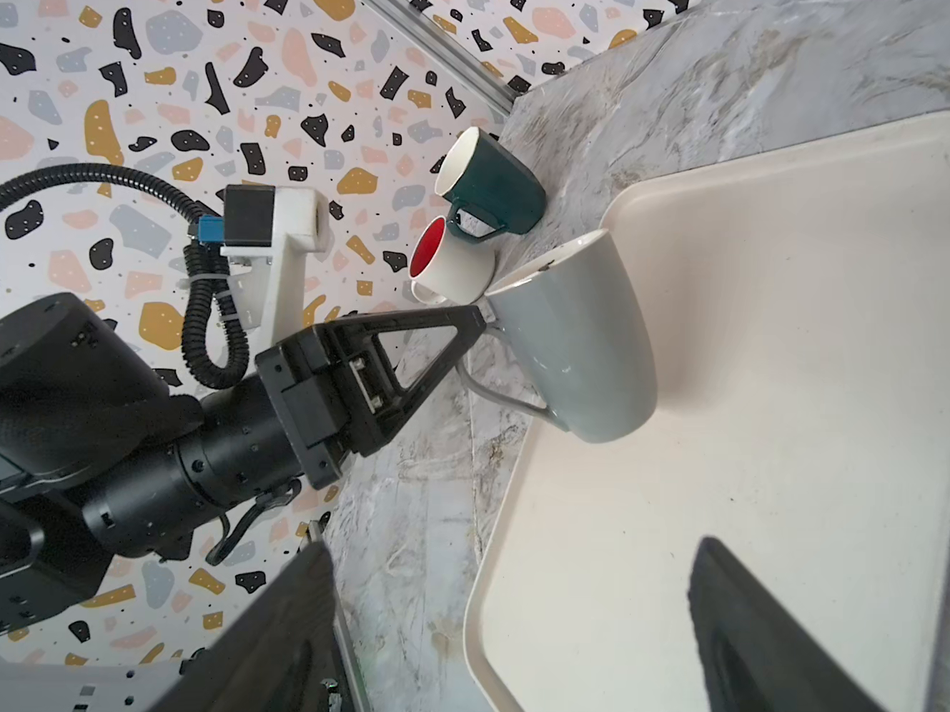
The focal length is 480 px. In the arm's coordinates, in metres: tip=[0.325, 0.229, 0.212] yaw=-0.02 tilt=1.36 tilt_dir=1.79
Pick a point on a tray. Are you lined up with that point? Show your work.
Tray: at (810, 260)
Going straight down, the gripper lands at: (896, 689)
Gap right in the image ≈ 0.051 m (measured in the arm's xy plane; from this camera angle, the point appears left of the landing spot)
Gap up in the image ≈ 0.181 m
Image right, in the arm's axes = (cos(yaw), sin(yaw)) = (cos(-0.02), sin(-0.02)) = (1.000, -0.020)
Image up, in the arm's axes = (-sin(yaw), cos(yaw)) = (0.020, 1.000)
Move = gap right · image right + gap up · image up = 0.051 · (1.000, -0.020) + 0.181 · (0.020, 1.000) = (0.055, 0.180) m
Goal = tip + move = (0.325, 0.229) + (0.055, 0.180) = (0.380, 0.409) m
Distance to move = √(0.055² + 0.180²) = 0.188 m
Lined up (within 0.02 m)? 0.188 ≥ 0.02, so no
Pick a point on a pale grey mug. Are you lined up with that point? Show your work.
Pale grey mug: at (567, 313)
Going straight down, the gripper lands at: (896, 689)
Gap right in the image ≈ -0.044 m
Gap up in the image ≈ 0.141 m
Image right, in the arm's axes = (cos(yaw), sin(yaw)) = (cos(-0.02), sin(-0.02)) = (1.000, -0.020)
Image up, in the arm's axes = (-sin(yaw), cos(yaw)) = (0.020, 1.000)
Move = gap right · image right + gap up · image up = -0.044 · (1.000, -0.020) + 0.141 · (0.020, 1.000) = (-0.041, 0.142) m
Goal = tip + move = (0.325, 0.229) + (-0.041, 0.142) = (0.284, 0.371) m
Distance to move = √((-0.041)² + 0.142²) = 0.148 m
Lined up (within 0.02 m)? 0.148 ≥ 0.02, so no
